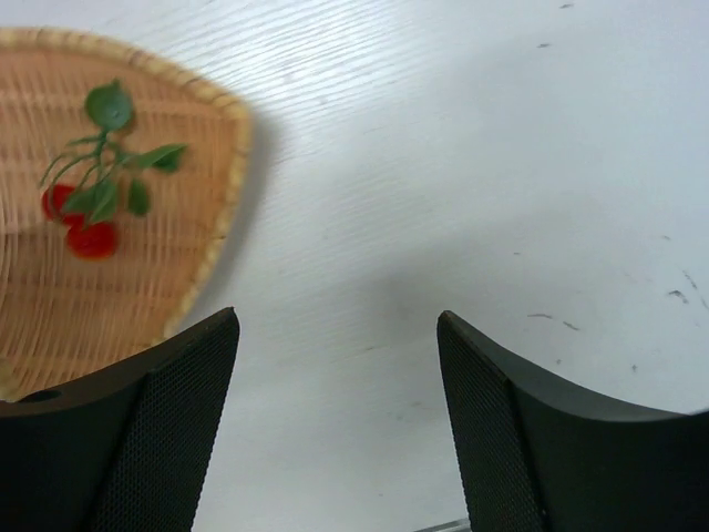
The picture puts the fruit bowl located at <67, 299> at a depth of 27.1 cm.
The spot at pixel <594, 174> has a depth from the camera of 25.6 cm.
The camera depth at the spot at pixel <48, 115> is 24.8 cm.
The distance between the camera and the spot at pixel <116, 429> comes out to 7.6 cm.
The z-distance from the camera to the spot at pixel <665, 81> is 24.1 cm.
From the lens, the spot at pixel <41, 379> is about 25.9 cm away.
